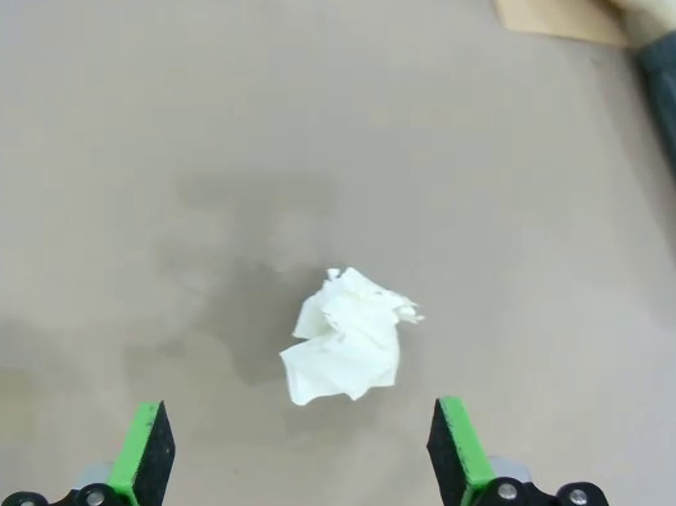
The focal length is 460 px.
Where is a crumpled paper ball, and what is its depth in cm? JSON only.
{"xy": [349, 340], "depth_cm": 20.0}
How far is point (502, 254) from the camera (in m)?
0.25
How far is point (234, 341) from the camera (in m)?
0.23
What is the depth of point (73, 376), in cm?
22.3
